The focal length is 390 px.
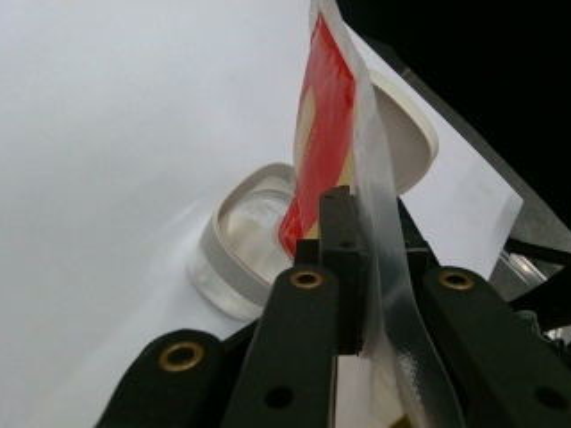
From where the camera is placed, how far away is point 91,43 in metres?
0.346

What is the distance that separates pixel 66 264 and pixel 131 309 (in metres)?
0.052

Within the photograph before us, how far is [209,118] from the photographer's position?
0.360 m

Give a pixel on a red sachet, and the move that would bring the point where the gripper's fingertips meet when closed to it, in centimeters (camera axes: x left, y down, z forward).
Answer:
(327, 125), offset (0.5, -3.8, 2.6)

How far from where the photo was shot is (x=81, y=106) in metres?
0.322

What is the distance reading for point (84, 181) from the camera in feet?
0.984

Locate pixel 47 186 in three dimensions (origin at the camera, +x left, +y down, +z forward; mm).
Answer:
(170, -20, 289)

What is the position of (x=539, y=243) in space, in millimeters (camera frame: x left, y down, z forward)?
(-1040, 121, 1494)

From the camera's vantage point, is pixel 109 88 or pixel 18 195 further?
pixel 109 88

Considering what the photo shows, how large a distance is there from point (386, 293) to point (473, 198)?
426 mm

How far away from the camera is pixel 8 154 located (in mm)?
289

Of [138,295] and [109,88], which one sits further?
[109,88]

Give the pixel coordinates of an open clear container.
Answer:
[245, 238]

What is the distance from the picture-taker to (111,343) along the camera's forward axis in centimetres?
26.6

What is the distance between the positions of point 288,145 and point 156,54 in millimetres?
147

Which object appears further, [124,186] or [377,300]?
[124,186]

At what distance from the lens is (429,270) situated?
77 millimetres

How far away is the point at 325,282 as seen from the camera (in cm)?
7.4
